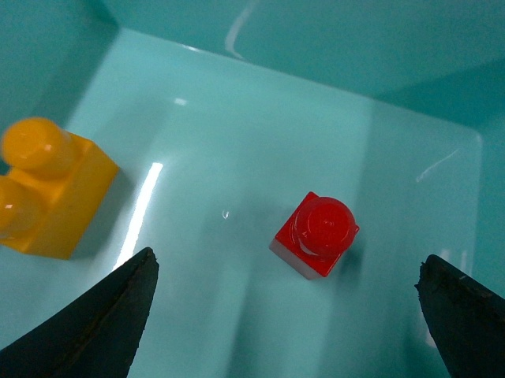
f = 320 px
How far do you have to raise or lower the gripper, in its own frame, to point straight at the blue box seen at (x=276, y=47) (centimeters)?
It's 5 centimeters up in the gripper's frame.
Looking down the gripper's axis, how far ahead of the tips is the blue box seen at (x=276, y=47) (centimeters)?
About 14 centimeters.
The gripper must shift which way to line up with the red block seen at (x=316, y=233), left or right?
Hmm, right.
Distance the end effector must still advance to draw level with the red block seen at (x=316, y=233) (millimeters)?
Around 27 millimeters forward.
